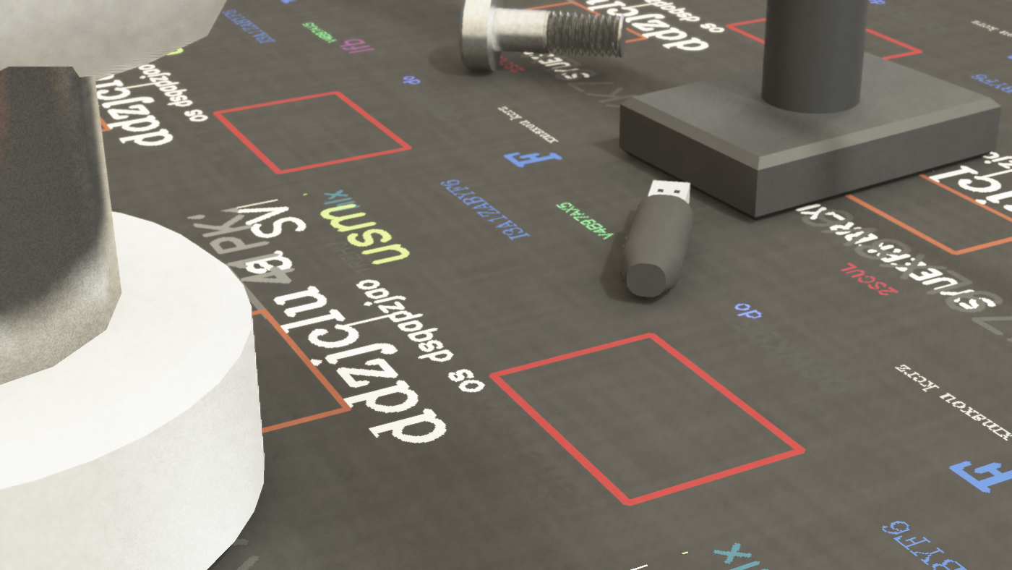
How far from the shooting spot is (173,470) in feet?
0.739

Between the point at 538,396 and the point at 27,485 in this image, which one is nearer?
the point at 27,485

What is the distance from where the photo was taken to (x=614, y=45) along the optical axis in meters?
0.439

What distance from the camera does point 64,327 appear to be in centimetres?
22.9

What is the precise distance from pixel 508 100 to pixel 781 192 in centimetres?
10.0

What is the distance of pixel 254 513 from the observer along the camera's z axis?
0.844ft

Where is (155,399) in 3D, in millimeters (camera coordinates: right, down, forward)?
(-48, 16, 223)

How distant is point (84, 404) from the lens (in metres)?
0.218

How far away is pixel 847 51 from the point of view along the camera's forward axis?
37.2 centimetres

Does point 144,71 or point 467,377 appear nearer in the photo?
point 467,377

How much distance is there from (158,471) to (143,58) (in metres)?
0.061

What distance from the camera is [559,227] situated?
0.357m

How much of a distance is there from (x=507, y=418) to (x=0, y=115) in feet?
0.353

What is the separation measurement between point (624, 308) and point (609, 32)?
140mm

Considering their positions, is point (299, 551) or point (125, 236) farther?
point (125, 236)

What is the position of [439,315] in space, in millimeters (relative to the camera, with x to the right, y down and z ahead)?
(-13, 6, 319)

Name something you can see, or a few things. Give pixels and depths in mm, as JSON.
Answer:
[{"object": "bolt", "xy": [533, 33], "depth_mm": 443}]

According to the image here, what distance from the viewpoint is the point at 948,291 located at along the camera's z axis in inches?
12.84
